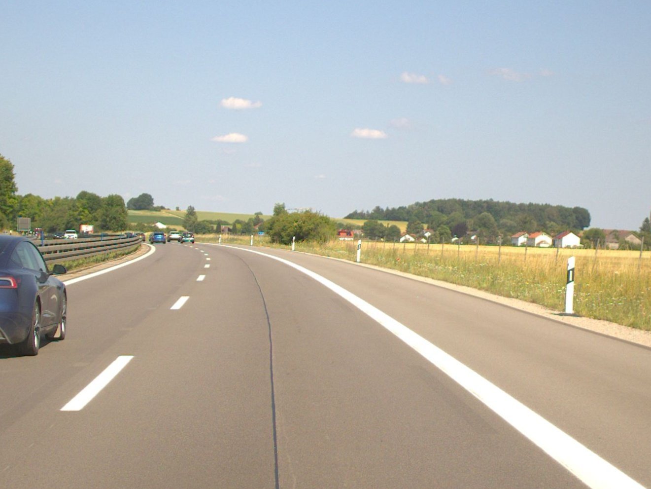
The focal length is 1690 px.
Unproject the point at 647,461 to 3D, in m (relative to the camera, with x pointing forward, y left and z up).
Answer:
(11.17, -2.12, -1.42)

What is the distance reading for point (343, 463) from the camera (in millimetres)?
11010

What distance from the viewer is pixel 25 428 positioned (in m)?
12.8

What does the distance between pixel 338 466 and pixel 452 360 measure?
28.4 feet

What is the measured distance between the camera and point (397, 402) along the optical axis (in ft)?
48.5

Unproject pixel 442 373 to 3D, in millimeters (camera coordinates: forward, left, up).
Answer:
(17787, -1229, -1342)

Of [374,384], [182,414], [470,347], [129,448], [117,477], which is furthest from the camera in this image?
[470,347]

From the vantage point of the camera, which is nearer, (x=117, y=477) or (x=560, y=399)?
(x=117, y=477)

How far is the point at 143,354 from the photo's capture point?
65.1 feet

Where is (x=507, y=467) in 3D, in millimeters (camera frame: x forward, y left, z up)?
(10843, -1166, -1415)

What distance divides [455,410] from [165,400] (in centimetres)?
262

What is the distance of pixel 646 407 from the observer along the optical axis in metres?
14.4

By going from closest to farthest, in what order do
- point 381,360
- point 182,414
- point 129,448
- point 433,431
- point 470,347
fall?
point 129,448
point 433,431
point 182,414
point 381,360
point 470,347

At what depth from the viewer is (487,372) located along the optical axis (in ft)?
58.8

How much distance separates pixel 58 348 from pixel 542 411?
825cm

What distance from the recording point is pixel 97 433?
12507 millimetres

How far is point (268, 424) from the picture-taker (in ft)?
43.0

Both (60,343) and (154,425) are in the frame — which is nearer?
(154,425)

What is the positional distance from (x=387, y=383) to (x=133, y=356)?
14.1 feet

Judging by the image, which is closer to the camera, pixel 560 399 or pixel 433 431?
pixel 433 431

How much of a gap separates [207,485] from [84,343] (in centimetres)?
1225

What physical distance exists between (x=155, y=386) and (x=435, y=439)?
15.1 ft

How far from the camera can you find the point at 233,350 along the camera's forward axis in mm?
20955
